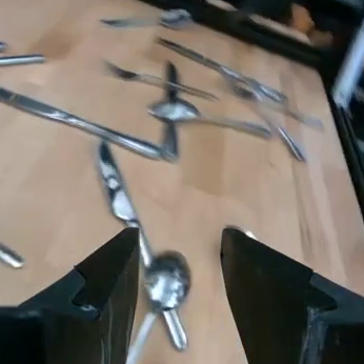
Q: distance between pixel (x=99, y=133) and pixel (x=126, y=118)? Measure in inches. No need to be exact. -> I'd say 2 in.
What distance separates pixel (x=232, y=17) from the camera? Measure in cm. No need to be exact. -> About 67 cm.
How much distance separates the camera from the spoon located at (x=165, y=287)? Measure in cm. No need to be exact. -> Its depth is about 27 cm.
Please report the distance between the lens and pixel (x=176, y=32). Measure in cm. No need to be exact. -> About 61 cm.
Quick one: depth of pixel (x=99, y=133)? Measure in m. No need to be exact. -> The camera is 0.37 m from pixel (x=99, y=133).
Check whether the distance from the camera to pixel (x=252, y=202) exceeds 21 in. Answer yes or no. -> no
